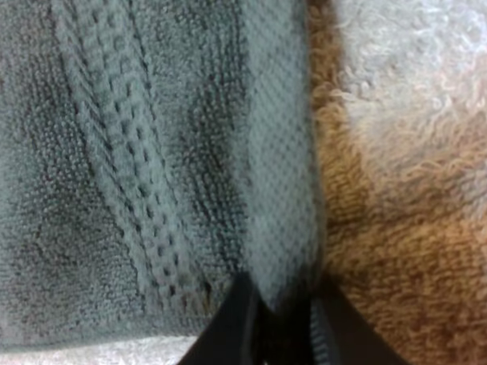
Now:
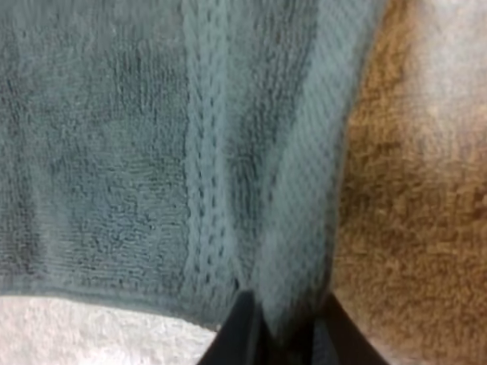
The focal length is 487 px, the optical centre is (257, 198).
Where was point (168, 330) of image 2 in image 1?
out of view
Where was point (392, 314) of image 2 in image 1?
out of view
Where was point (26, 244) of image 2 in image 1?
out of view
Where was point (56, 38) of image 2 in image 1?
out of view
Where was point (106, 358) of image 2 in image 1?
out of view
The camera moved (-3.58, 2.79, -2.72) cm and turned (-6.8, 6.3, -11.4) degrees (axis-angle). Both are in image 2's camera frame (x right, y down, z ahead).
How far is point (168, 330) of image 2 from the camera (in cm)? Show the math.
In image 1: out of view, so can't triangulate
Depth ~ 16.2 cm
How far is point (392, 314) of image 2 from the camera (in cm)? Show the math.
In image 1: out of view, so can't triangulate
Depth ~ 13.0 cm
